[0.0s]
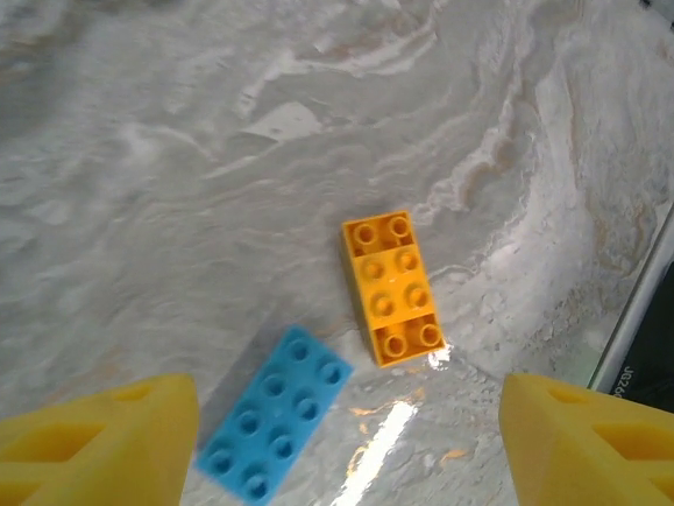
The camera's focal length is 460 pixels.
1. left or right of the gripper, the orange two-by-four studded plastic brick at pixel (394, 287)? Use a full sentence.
Relative to my fingers, the orange two-by-four studded plastic brick at pixel (394, 287) is on my right.
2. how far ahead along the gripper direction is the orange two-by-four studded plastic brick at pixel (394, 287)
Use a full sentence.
Along the tool axis, the orange two-by-four studded plastic brick at pixel (394, 287) sits beyond the tool tip by 0.099 m.
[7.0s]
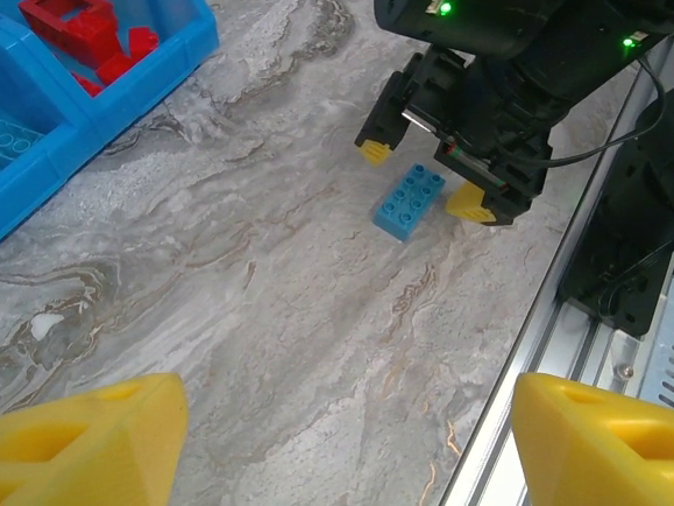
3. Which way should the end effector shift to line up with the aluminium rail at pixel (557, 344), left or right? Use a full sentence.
The aluminium rail at pixel (557, 344) lies to the gripper's right.
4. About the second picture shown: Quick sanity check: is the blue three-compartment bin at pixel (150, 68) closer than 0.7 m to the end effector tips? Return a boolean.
True
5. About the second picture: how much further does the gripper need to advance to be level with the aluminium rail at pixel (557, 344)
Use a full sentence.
The axial distance from the jaws to the aluminium rail at pixel (557, 344) is 0.206 m.
